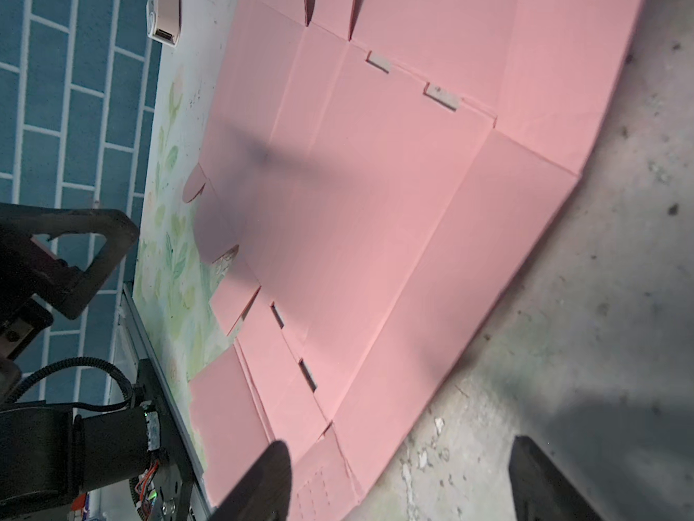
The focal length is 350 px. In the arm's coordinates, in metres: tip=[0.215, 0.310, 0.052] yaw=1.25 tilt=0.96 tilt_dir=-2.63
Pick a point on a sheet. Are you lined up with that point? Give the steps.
Sheet: pixel (374, 199)
Spot straight below the gripper: (474, 422)
Gap right in the image ~ -0.044 m
Gap up in the image ~ 0.081 m
Image right, in the arm's axes = (cos(yaw), sin(yaw)) = (cos(1.25), sin(1.25)) = (0.315, 0.949)
Image up, in the arm's axes = (-sin(yaw), cos(yaw)) = (-0.949, 0.315)
Move = gap right * image right + gap up * image up = -0.044 * (0.315, 0.949) + 0.081 * (-0.949, 0.315) = (-0.091, -0.016) m
Target = tip + move = (0.215, 0.310) + (-0.091, -0.016) = (0.124, 0.294) m
Distance to move = sqrt((-0.091)**2 + (-0.016)**2) = 0.092 m
Lined up (within 0.02 m)? 0.092 >= 0.02, so no
